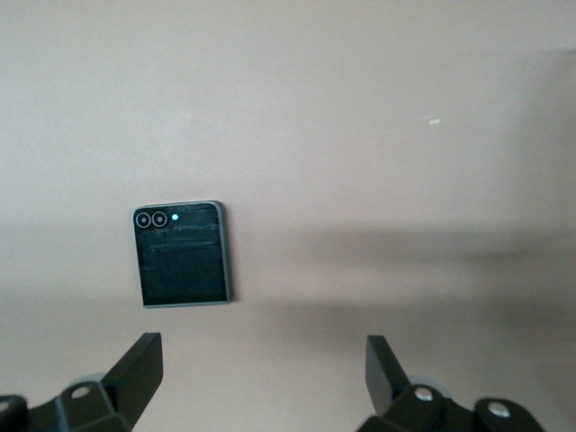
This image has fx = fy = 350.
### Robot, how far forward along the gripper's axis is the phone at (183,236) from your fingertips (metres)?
About 0.122 metres

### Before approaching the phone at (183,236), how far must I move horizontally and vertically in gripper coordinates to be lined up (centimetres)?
Left by 7.4 centimetres; up by 3.1 centimetres

